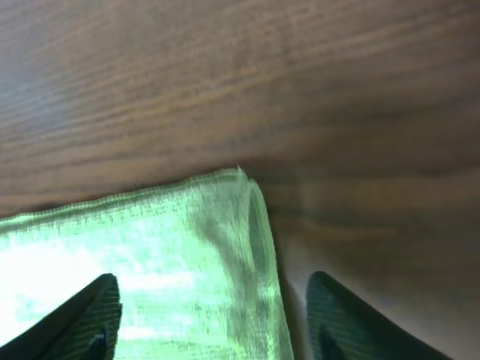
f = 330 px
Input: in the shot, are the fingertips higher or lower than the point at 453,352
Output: The fingertips are higher in the shot.
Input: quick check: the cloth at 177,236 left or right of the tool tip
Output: left
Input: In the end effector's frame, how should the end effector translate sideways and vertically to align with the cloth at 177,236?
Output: The gripper should go 16 mm left and 25 mm down.
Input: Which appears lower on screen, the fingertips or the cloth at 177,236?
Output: The fingertips are lower in the 2D image.
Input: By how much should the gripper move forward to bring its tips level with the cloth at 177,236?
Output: That'd be 67 mm.
